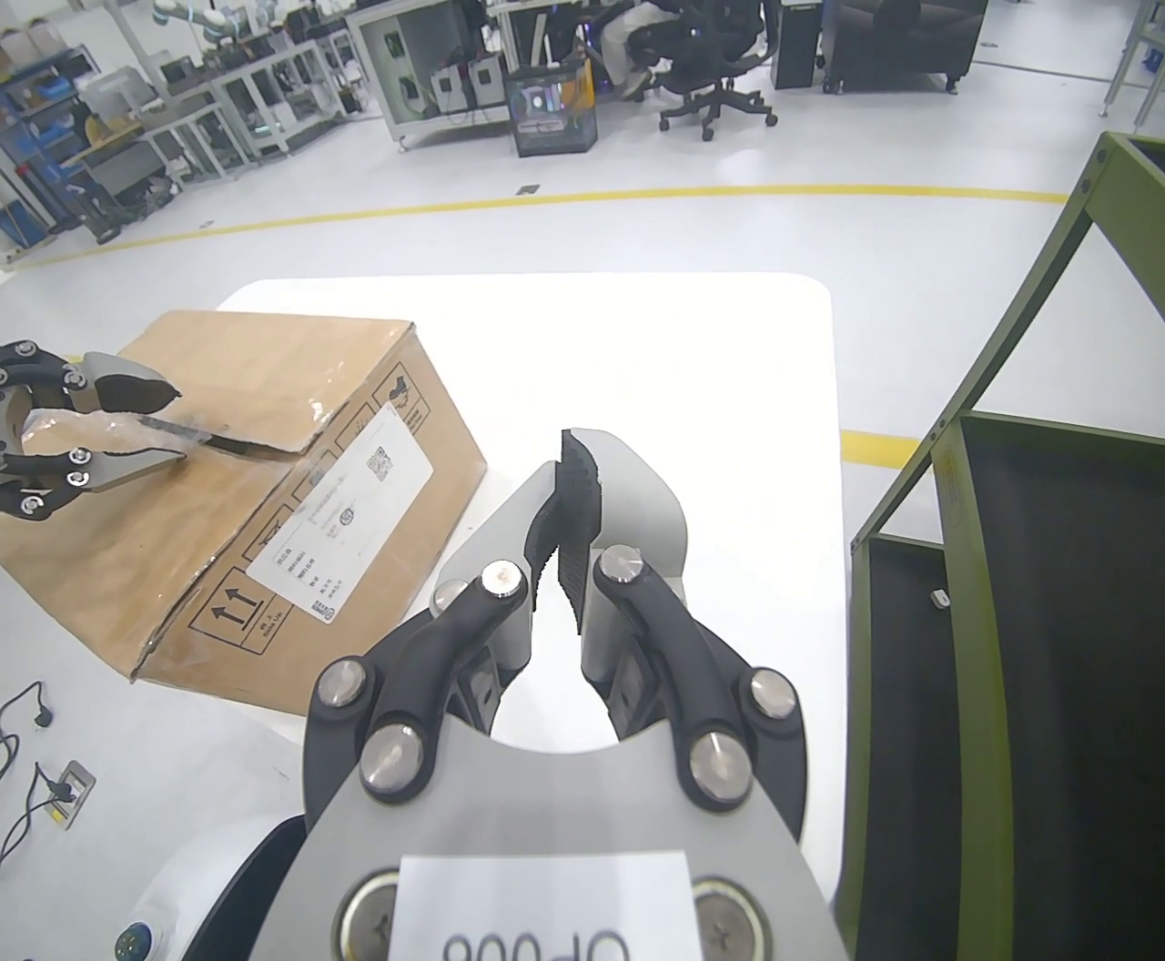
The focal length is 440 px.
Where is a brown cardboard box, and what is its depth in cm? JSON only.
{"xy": [143, 569], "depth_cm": 21.2}
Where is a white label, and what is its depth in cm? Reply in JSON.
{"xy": [321, 551], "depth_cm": 26.7}
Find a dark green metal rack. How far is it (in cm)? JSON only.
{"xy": [1005, 779], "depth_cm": 31.5}
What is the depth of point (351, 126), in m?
3.859
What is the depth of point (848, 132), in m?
2.064
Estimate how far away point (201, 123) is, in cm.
358.8
